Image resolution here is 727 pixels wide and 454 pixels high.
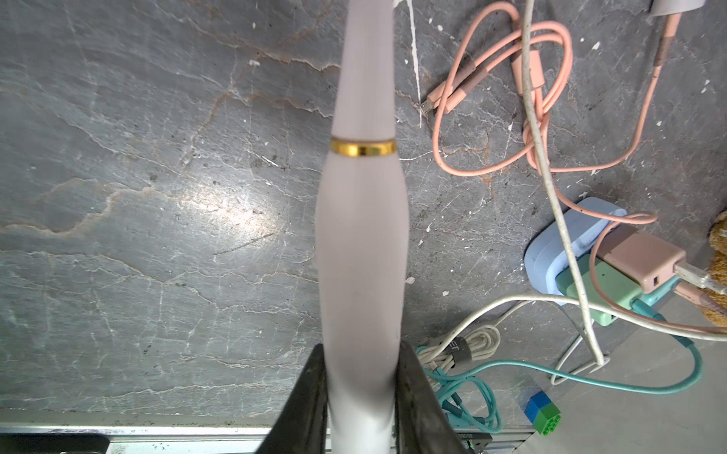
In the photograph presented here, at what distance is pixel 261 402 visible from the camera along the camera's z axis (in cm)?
24.0

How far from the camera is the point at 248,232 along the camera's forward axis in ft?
0.529

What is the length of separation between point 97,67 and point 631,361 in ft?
2.913

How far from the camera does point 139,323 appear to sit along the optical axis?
165mm

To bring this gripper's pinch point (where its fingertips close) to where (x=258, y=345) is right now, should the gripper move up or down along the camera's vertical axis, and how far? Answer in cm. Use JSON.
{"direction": "down", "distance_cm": 4.8}

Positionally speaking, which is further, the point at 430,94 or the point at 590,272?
the point at 590,272

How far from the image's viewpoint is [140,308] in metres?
0.161

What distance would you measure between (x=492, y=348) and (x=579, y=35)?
0.277 metres

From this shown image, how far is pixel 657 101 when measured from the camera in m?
0.230

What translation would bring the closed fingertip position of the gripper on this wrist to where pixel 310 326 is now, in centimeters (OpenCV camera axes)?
(-4.4, 3.7, 12.0)

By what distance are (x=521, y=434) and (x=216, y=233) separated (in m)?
0.781

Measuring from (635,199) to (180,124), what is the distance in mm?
439

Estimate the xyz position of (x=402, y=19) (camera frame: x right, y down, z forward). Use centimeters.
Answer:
(2.1, -9.9, 13.6)

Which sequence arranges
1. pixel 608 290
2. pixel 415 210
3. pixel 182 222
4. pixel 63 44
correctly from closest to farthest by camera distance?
1. pixel 63 44
2. pixel 182 222
3. pixel 415 210
4. pixel 608 290

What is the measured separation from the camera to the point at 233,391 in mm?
221

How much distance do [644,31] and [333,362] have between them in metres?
0.302

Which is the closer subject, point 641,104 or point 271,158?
point 271,158

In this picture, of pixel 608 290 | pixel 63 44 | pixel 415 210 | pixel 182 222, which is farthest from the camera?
pixel 608 290

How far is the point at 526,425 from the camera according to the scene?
22.38 inches

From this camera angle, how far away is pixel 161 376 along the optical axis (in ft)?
0.622

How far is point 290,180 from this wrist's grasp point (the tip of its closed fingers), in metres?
0.103

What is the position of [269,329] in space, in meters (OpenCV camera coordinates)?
(-0.075, 0.084, 0.203)

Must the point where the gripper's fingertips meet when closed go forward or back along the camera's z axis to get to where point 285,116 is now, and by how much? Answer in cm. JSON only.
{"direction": "forward", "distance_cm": 4.3}

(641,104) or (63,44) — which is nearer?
(63,44)

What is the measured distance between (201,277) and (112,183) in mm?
67

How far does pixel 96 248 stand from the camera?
0.138 m

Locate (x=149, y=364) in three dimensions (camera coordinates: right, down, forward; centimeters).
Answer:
(-15.2, 9.9, 18.1)
